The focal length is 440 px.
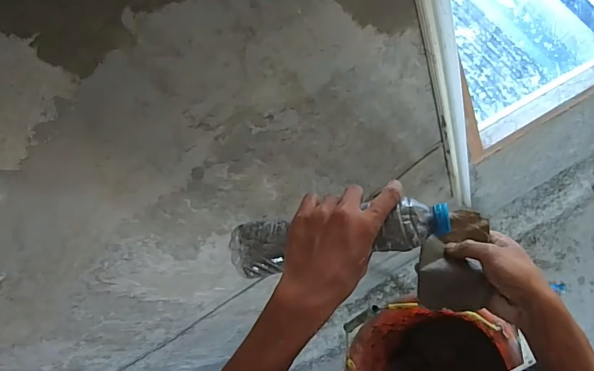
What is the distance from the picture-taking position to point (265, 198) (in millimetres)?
1044

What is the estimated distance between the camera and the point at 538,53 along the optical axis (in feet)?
7.037

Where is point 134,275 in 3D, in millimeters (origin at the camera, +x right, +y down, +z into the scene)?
(-427, 216, 1058)

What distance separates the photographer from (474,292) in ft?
1.428

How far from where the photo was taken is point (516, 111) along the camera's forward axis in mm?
1326

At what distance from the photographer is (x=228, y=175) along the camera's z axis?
914 mm

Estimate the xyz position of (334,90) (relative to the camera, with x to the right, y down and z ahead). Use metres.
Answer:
(0.068, -0.183, 0.823)

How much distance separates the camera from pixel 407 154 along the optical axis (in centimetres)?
114.5

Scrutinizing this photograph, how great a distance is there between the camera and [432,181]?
1.352 m

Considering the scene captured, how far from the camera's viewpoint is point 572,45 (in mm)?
1843

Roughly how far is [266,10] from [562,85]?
1.131 metres

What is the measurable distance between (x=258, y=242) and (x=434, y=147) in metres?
0.851

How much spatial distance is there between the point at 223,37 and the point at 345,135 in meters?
0.425

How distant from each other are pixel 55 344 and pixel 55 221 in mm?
625

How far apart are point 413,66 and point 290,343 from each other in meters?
0.668

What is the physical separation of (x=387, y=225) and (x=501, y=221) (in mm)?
1974

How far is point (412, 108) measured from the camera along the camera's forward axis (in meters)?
0.983

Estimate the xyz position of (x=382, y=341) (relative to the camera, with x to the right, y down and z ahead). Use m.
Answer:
(0.138, 0.260, 0.686)
